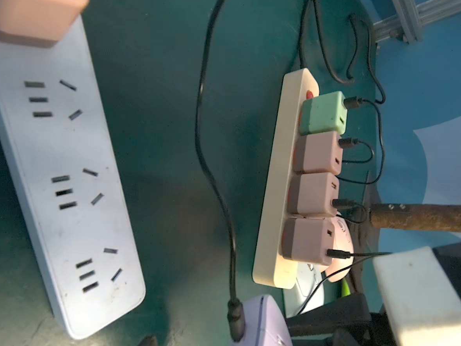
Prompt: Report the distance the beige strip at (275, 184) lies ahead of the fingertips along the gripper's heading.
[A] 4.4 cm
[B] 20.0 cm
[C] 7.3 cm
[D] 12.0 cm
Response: [B] 20.0 cm

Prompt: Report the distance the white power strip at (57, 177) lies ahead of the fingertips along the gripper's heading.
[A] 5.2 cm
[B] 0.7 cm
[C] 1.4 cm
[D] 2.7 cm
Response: [A] 5.2 cm

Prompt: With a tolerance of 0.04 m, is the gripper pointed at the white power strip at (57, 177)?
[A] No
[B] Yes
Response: [A] No

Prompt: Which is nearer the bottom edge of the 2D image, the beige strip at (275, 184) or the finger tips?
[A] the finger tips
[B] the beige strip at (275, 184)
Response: [A] the finger tips

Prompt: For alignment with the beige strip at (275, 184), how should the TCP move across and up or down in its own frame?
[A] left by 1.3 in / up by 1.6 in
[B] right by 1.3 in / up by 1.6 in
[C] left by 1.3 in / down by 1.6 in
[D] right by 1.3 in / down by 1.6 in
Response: [D] right by 1.3 in / down by 1.6 in

